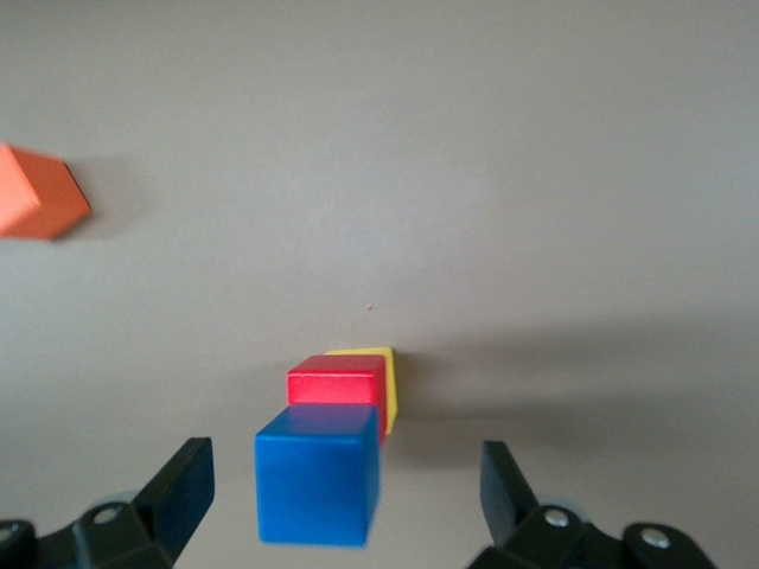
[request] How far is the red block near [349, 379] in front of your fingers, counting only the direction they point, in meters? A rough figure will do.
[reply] ~0.08 m.
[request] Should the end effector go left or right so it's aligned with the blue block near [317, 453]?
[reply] Left.
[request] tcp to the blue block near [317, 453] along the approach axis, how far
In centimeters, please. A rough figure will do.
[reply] ~3 cm.
